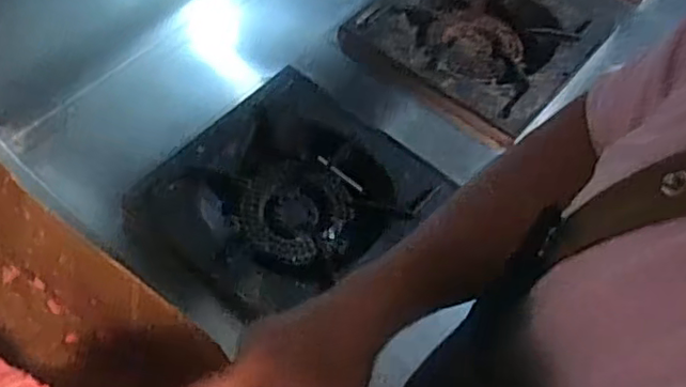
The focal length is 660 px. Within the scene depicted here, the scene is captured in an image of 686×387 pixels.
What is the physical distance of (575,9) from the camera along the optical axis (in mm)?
1033

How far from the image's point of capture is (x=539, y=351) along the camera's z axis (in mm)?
287

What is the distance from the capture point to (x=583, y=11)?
3.382 ft

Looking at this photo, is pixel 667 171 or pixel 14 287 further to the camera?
pixel 14 287

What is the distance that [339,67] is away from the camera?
924 mm

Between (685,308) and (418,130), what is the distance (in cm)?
66.2

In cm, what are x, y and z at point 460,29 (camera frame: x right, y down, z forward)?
(17.6, -24.9, 102.4)

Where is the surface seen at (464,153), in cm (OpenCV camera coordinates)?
(15.4, -5.1, 86.2)

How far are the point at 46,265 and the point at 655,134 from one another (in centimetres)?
53.4

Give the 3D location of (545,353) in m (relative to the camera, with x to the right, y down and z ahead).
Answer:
(0.084, 0.067, 0.283)

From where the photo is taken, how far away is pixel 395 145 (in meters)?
0.859

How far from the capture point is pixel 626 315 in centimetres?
24.8

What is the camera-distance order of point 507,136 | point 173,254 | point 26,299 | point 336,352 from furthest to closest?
point 507,136
point 173,254
point 26,299
point 336,352

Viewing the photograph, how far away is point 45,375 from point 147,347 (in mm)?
112

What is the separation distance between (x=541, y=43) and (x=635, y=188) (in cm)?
77.1

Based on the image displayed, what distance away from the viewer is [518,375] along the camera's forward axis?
0.296 m

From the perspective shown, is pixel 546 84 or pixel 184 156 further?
pixel 546 84

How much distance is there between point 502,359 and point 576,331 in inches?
2.05

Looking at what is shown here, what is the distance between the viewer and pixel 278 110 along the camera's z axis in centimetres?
85.1

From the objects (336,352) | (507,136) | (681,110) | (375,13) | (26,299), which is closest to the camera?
(681,110)

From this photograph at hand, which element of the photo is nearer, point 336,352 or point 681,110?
point 681,110

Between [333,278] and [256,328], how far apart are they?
0.982 ft

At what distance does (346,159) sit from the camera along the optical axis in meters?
0.835
